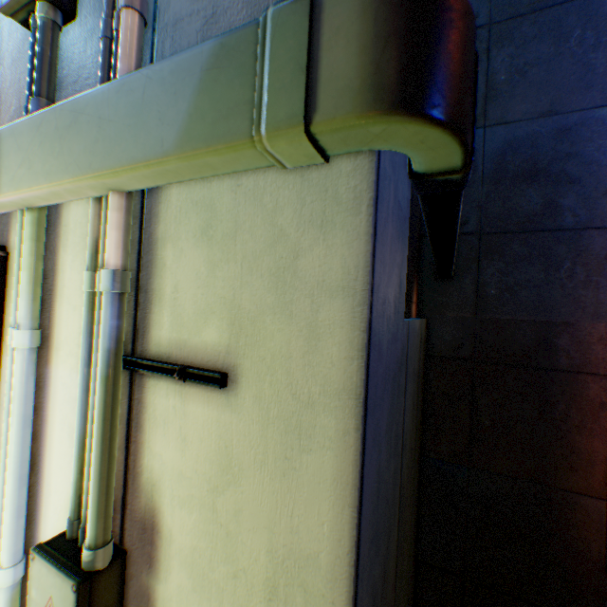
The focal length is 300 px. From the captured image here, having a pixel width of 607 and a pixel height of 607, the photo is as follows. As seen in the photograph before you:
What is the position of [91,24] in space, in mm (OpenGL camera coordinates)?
(-953, 1256, -1364)

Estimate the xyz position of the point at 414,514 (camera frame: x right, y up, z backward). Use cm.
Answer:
(105, -198, -285)

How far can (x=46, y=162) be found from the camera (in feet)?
3.51

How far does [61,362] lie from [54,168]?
2.73ft

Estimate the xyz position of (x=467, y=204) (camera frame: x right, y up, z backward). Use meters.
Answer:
(1.60, 0.97, -2.97)

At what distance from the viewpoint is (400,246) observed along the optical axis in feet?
4.17

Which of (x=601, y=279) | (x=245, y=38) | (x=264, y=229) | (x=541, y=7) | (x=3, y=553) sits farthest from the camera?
(x=541, y=7)

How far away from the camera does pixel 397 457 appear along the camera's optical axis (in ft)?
4.91

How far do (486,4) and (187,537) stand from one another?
4722mm

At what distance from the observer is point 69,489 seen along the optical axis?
1.30 m

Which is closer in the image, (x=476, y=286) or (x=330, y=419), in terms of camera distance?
(x=330, y=419)

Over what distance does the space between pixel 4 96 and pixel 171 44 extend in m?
1.32

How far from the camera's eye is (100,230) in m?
1.20

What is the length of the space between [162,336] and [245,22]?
109 centimetres

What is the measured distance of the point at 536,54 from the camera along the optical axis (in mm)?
2779

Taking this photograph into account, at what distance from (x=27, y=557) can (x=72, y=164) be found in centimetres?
178

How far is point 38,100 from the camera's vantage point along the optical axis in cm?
133

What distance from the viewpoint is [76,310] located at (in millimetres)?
1330

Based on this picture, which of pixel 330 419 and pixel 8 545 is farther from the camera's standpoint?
pixel 8 545

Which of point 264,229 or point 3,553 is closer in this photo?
point 264,229

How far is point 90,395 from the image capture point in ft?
3.94

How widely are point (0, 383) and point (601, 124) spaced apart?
464 centimetres

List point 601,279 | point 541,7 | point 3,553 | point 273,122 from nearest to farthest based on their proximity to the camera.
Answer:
point 273,122
point 3,553
point 601,279
point 541,7
